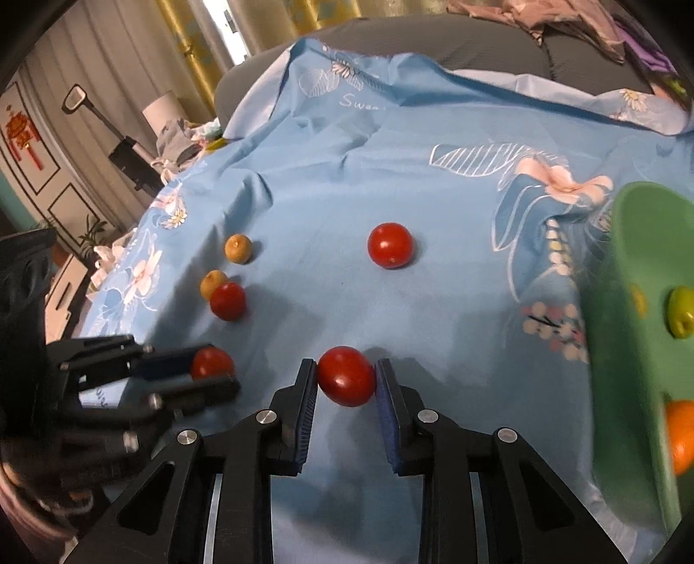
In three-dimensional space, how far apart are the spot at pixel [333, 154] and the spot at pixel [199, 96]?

about 114.2 centimetres

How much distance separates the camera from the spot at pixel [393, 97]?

about 37.6 centimetres

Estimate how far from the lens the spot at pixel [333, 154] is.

about 24.3 centimetres

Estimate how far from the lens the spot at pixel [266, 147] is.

about 38.6 centimetres

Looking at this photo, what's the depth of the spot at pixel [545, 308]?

about 10.4 centimetres

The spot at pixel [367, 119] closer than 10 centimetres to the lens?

no

